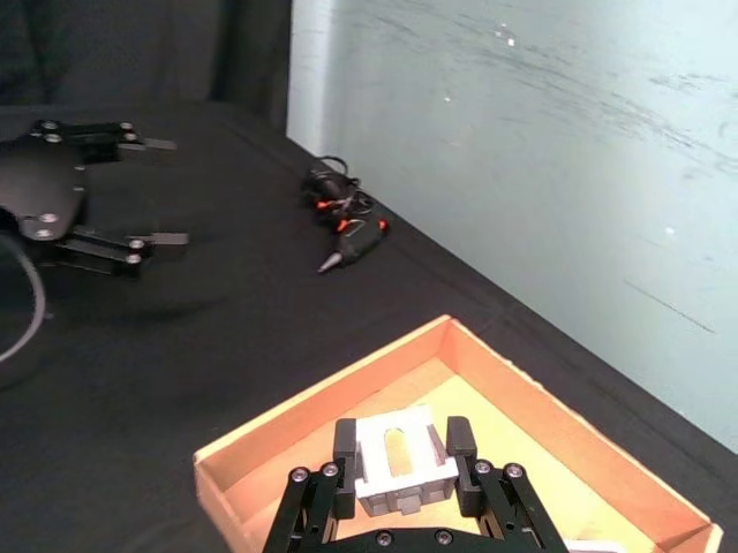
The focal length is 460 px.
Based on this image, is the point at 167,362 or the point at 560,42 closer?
the point at 167,362

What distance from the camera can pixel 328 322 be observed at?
370 millimetres

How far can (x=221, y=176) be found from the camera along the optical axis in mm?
525

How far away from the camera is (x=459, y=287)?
0.45m

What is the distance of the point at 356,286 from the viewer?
0.41m

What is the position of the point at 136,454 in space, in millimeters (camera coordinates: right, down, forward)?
(-129, 98, 250)

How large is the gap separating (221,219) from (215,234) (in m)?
0.03

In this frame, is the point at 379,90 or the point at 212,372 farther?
the point at 379,90

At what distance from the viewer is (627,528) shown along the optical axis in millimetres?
276

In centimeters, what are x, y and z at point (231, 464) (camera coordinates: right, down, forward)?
(-7.2, 9.9, 23.7)

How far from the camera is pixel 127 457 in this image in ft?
0.81

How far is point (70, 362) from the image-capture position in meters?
0.29

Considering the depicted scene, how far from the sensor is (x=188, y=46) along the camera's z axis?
69.9cm

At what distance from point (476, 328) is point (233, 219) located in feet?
0.86

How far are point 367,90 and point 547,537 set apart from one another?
2.998ft

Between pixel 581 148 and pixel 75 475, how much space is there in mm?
662
